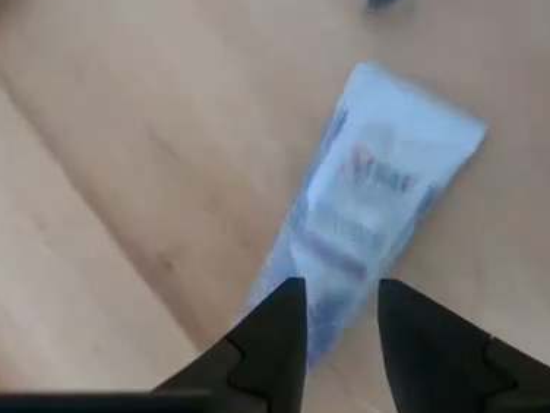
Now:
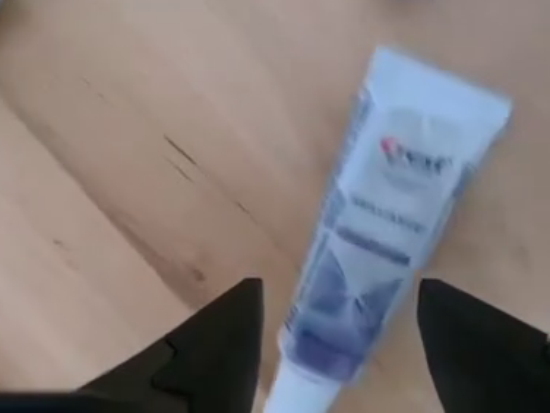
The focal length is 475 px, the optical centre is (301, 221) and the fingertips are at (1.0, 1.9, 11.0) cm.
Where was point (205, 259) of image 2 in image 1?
[176, 252]
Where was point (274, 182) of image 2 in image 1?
[247, 183]
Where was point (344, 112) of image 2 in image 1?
[322, 121]
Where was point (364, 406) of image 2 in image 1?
[316, 406]
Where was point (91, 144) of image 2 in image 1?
[77, 133]
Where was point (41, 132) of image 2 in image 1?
[35, 119]
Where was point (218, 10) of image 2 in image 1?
[206, 14]
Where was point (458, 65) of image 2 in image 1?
[432, 84]
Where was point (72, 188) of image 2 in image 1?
[56, 173]
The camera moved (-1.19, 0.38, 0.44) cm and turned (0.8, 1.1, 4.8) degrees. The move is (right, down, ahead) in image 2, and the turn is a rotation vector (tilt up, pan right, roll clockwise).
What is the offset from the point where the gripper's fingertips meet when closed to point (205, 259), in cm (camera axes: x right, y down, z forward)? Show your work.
Same point in image 1: (176, 252)
Lens distortion: small
Without the rotation = (176, 252) rotated by (-0.8, -1.1, -4.8) degrees = (169, 270)
Shift in x = 169 − 205 = -36 px
Pixels from centre = 169 − 301 = -132 px
Depth = (focal length × move right − pixels from centre × move ahead) / shift = (475 × (-1.19) − (-132) × 0.44) / (-36) = (-565.25 − (-58.08)) / (-36) = -507.17 / (-36) = 14.1 cm
Right of the camera = (x − centre x) × depth / focal length = (205 − 301) × 14.1 / 475 = -2.8 cm
Down from the camera = (y − centre y) × depth / focal length = (259 − 221) × 14.1 / 475 = 1.1 cm
From the fingertips = (right, down, depth) − fingertips = (-2.8, 1.1, 14.1) − (1.0, 1.9, 11.0) = (-3.8, -0.8, 3.1) cm
Between the fingers? no
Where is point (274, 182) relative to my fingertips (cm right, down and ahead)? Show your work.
Same point in image 1: (247, 183)
Lens distortion: small
Without the rotation = (247, 183) rotated by (-0.8, -1.1, -4.8) degrees = (235, 195)
Shift in x = 235 − 274 = -39 px
Pixels from centre = 235 − 301 = -66 px
Depth = (focal length × move right − pixels from centre × move ahead) / shift = (475 × (-1.19) − (-66) × 0.44) / (-39) = (-565.25 − (-29.04)) / (-39) = -536.21 / (-39) = 13.7 cm
Right of the camera = (x − centre x) × depth / focal length = (274 − 301) × 13.7 / 475 = -0.8 cm
Down from the camera = (y − centre y) × depth / focal length = (182 − 221) × 13.7 / 475 = -1.1 cm
From the fingertips = (right, down, depth) − fingertips = (-0.8, -1.1, 13.7) − (1.0, 1.9, 11.0) = (-1.8, -3.0, 2.7) cm
Between the fingers? no
